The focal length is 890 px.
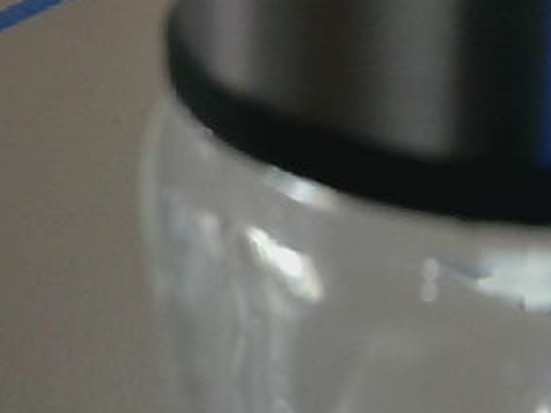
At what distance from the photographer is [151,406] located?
1.148 feet

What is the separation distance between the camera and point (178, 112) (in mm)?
410

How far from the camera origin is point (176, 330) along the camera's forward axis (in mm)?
364

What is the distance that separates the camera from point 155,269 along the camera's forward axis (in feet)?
1.281

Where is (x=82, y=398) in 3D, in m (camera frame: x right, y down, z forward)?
(-0.067, 0.067, 0.335)

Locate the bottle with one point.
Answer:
[528,292]

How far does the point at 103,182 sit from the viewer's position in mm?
414

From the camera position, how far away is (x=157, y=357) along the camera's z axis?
36.6 cm

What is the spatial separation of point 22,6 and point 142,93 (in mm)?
73

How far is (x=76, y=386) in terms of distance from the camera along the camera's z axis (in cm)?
33.6

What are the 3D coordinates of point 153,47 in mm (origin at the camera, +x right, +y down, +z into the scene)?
(-69, -91, 512)

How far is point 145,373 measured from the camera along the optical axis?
1.175ft
